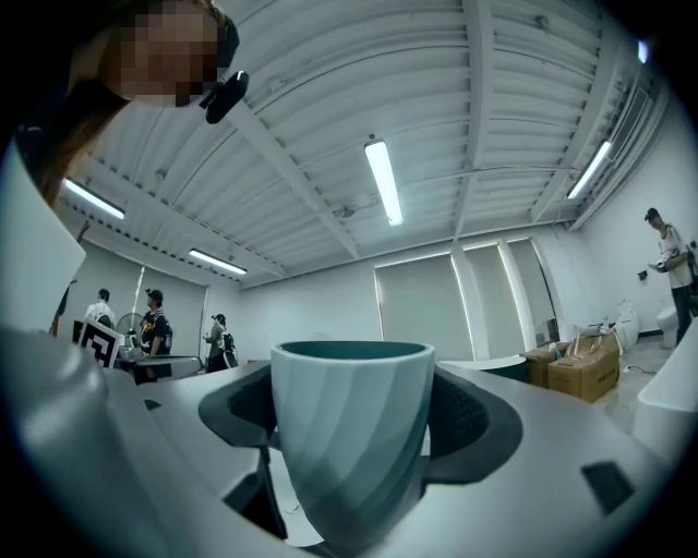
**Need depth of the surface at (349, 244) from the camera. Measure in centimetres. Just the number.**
384.9

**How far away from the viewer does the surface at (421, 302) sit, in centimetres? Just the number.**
388.1

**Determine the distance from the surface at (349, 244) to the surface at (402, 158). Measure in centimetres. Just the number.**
218.8

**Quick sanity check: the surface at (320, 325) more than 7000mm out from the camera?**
No

